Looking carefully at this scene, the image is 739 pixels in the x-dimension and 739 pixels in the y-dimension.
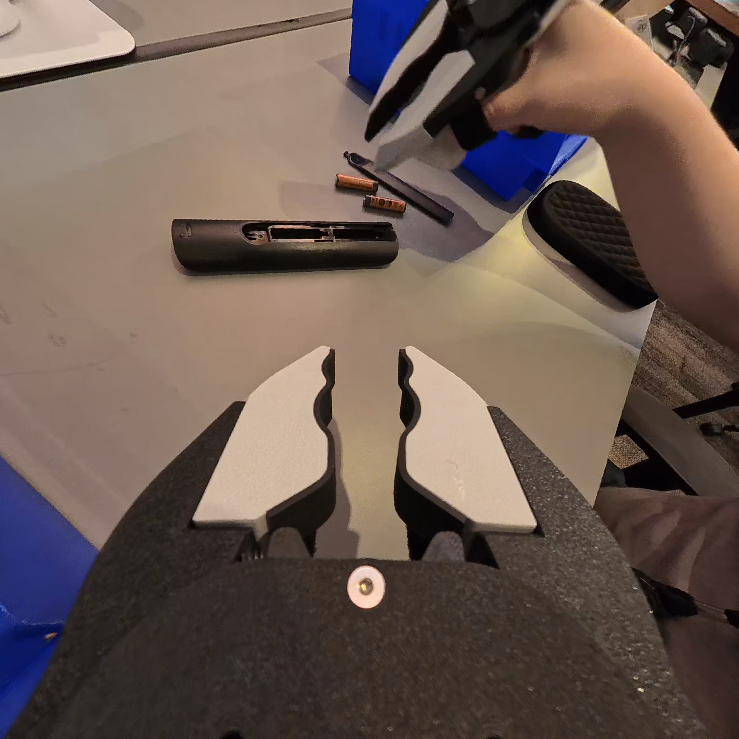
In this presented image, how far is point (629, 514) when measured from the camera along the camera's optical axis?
0.303 meters

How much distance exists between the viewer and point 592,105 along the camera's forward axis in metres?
0.207

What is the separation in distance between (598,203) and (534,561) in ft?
1.629

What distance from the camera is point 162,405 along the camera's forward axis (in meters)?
0.192

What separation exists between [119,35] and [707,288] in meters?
0.593

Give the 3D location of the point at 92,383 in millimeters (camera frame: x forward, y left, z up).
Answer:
(187, 167, -9)

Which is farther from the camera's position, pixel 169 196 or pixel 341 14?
pixel 341 14

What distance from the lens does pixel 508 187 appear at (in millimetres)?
364

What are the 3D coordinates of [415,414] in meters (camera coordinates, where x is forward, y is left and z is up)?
(0.093, -0.014, -0.014)

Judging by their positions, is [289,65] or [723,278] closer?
[723,278]

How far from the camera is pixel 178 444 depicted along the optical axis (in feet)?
0.611

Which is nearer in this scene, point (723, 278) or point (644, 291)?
point (723, 278)

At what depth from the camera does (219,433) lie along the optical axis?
0.270 ft

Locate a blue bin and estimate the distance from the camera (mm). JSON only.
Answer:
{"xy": [515, 160], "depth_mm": 340}

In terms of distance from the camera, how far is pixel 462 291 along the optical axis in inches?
11.79

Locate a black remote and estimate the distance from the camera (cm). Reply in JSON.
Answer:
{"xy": [285, 248], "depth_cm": 24.1}

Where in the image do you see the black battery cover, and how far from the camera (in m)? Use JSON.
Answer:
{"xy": [402, 188], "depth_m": 0.329}

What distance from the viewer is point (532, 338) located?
0.300 m

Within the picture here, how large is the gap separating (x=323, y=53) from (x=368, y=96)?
0.090 meters

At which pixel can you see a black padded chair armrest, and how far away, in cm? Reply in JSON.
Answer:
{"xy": [589, 239], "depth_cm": 35.8}

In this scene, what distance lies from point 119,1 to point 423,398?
21.75 inches
